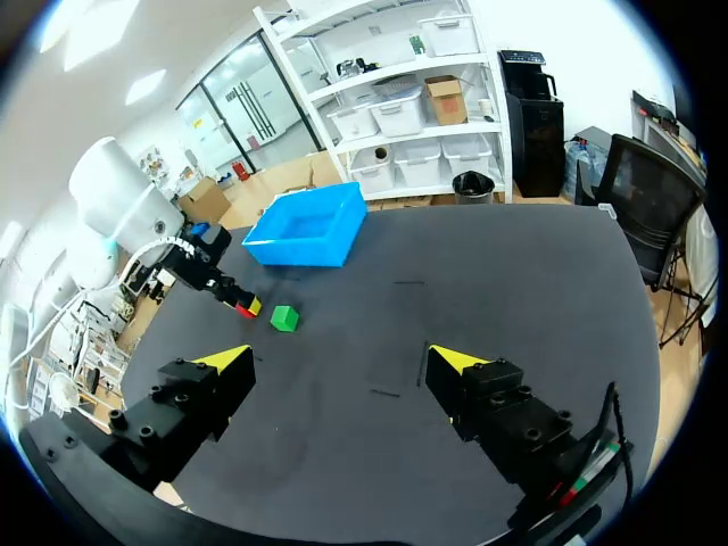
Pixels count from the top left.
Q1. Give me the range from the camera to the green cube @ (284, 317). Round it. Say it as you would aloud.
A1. thirty-five centimetres

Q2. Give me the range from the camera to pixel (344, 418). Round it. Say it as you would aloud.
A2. twenty-four centimetres

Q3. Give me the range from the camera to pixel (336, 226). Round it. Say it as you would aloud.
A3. thirty-nine centimetres

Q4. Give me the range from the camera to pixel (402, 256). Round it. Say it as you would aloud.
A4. thirty-eight centimetres

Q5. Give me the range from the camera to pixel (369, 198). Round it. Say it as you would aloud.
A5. one hundred seventy centimetres

